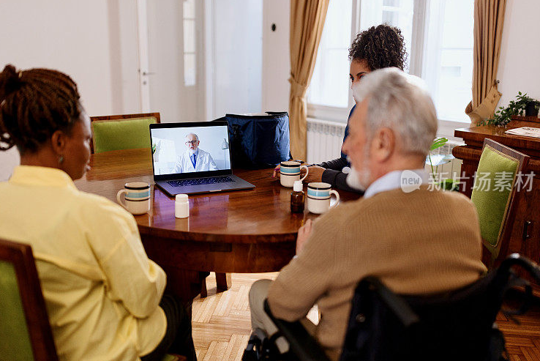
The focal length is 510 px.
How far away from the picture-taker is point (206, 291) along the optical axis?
2873 mm

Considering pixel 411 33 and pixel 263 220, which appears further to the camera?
pixel 411 33

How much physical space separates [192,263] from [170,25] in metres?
4.05

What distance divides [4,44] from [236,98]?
7.71 feet

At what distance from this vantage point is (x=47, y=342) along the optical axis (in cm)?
107

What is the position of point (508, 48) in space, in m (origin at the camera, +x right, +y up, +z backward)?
(1.51, 0.83, -3.20)

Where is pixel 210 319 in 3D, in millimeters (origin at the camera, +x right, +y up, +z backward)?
(-306, -714, -2605)

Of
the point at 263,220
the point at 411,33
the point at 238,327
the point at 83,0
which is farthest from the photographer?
the point at 83,0

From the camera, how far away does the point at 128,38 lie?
15.9 ft

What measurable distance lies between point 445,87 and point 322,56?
4.35 ft

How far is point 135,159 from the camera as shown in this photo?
8.41ft

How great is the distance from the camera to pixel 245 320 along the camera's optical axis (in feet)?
8.57

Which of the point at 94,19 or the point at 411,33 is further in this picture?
the point at 94,19

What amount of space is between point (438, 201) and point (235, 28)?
472 cm

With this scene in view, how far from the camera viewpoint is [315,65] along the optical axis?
15.3 feet

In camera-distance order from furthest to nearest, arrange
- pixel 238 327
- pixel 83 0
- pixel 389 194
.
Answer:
pixel 83 0
pixel 238 327
pixel 389 194

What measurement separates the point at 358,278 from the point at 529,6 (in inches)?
109

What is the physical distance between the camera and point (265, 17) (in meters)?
5.11

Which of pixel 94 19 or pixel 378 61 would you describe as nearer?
pixel 378 61

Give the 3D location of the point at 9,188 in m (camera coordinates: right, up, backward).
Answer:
(-0.59, -0.02, -1.15)

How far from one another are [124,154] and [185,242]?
1.30m

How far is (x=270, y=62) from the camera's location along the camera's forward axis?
5.16 metres

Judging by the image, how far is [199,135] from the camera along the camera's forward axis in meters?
2.08
